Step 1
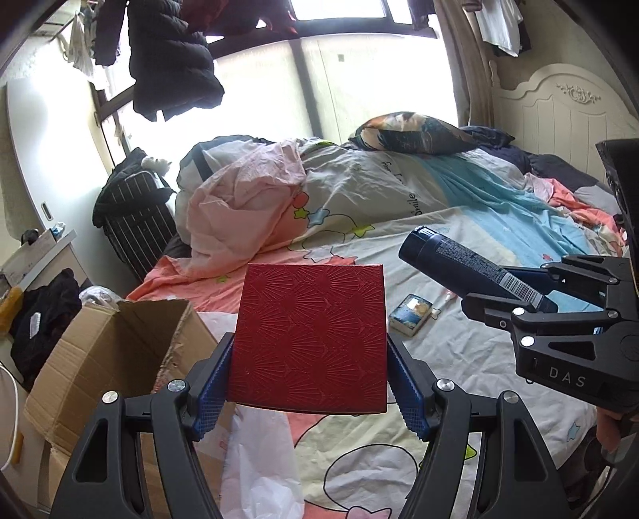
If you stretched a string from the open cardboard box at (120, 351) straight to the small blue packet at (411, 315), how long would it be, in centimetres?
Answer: 44 cm
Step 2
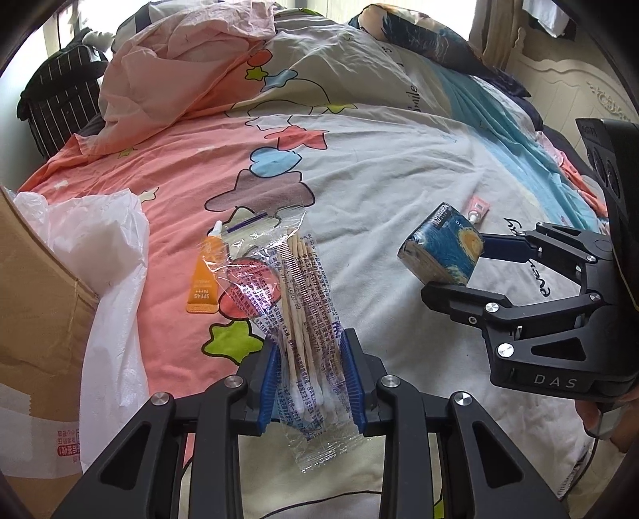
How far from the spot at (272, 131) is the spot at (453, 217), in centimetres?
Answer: 26 cm
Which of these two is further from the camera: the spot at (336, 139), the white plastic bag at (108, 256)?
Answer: The spot at (336, 139)
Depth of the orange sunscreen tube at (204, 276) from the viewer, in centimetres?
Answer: 16 cm
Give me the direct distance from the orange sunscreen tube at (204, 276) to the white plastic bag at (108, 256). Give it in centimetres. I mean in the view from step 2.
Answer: 8 cm
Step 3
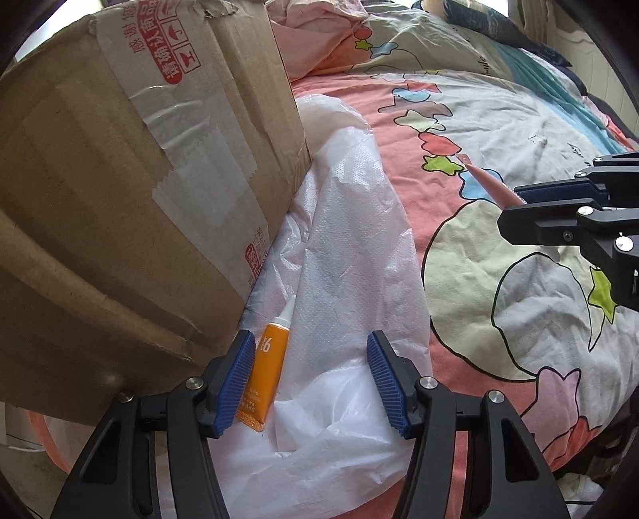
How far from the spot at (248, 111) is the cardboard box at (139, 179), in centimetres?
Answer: 7 cm
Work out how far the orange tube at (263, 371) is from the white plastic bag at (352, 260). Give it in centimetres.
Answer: 7 cm
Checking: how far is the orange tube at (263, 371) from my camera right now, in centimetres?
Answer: 11 cm
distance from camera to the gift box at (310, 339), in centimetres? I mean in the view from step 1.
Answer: 10 cm
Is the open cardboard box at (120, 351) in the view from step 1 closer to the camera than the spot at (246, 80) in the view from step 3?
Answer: Nope
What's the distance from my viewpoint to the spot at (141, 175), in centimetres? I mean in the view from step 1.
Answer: 72 cm
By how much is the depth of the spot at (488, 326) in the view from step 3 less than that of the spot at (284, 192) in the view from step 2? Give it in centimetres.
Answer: 11 cm
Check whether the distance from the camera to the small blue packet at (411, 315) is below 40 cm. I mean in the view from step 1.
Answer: Yep
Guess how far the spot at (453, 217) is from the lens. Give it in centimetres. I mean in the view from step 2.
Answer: 14 cm
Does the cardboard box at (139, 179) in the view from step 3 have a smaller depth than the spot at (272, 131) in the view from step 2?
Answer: Yep
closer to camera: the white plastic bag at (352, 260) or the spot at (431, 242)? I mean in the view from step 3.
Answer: The white plastic bag at (352, 260)
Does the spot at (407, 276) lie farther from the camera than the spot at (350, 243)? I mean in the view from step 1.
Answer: Nope
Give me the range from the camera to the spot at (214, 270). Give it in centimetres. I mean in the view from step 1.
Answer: 57 cm
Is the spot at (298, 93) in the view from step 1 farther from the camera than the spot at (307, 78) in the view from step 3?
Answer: Yep
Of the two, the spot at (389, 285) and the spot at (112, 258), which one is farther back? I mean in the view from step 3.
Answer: The spot at (389, 285)
